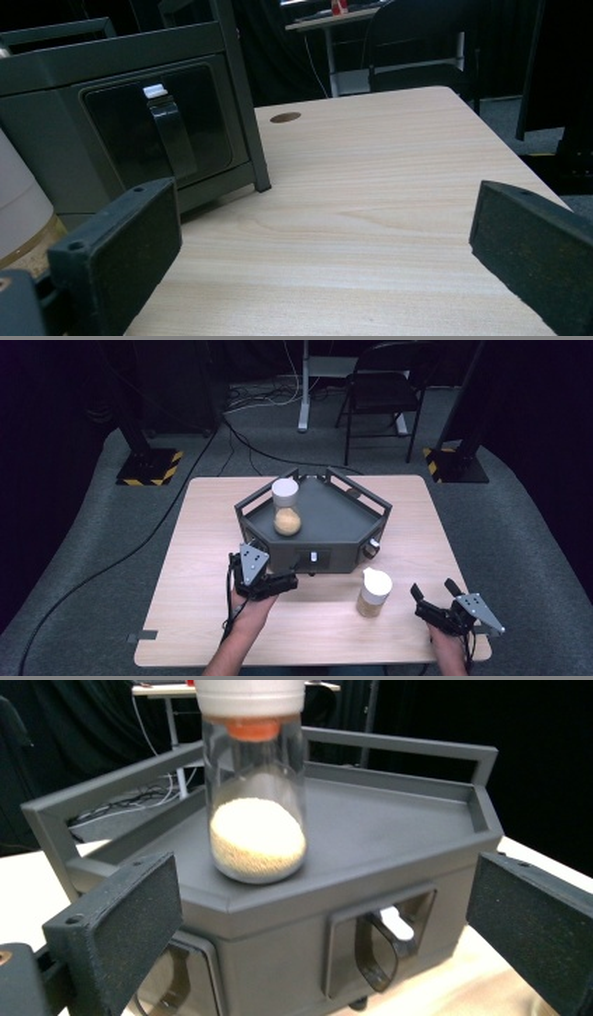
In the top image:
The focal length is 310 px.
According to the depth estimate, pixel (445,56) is 191cm from the camera.
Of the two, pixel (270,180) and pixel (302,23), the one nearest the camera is pixel (270,180).
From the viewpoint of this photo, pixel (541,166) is 135cm away.
